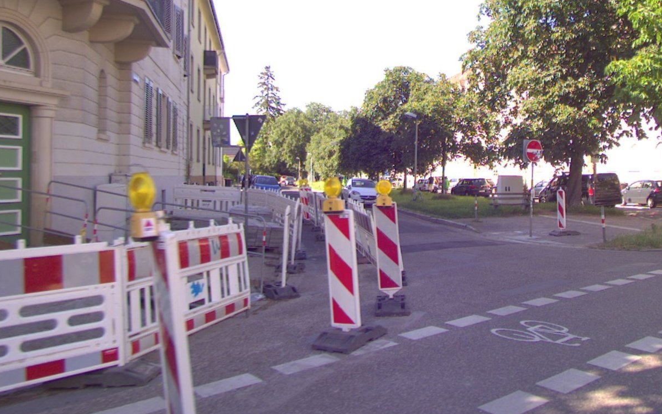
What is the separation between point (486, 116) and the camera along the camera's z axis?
1032 inches

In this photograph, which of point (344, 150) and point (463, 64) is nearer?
point (463, 64)

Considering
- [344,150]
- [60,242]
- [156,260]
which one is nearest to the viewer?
[156,260]

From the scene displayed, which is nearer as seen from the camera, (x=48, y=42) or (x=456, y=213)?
(x=48, y=42)

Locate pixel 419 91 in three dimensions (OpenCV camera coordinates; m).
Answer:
(5.33, -6.64, 32.08)

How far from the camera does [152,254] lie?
5.02 m

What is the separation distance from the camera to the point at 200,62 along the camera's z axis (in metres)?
32.1

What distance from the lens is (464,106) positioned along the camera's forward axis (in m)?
29.5

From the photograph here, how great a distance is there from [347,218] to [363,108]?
37.1 meters

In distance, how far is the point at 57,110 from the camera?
32.9 ft

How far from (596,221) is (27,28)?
640 inches

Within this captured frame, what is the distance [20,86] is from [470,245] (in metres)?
9.05

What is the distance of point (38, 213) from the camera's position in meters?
9.88

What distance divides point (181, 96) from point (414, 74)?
21105mm

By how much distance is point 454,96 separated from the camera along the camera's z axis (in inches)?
1184

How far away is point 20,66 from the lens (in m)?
9.60

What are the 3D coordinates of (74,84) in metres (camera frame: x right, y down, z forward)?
(-4.55, -2.13, 10.27)

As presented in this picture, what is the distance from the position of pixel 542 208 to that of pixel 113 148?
52.1ft

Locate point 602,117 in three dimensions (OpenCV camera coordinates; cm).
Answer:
(1036, -326, 1984)

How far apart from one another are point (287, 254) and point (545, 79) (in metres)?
15.8

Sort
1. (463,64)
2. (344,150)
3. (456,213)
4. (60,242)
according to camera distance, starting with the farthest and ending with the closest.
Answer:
(344,150)
(463,64)
(456,213)
(60,242)

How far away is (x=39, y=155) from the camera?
32.3 ft

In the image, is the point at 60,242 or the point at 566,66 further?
the point at 566,66
